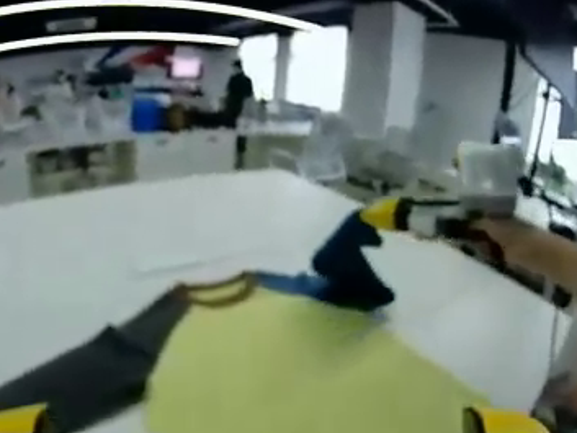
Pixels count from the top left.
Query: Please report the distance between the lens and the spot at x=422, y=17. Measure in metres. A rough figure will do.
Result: 4.05 metres
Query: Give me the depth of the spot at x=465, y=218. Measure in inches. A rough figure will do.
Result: 13 inches
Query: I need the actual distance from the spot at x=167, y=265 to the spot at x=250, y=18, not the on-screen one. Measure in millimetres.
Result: 7281 millimetres
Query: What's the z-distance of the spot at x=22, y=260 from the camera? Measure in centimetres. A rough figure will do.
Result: 55 centimetres
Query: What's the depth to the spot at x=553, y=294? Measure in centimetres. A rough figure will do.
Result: 159 centimetres
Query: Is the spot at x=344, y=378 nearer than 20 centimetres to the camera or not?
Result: no
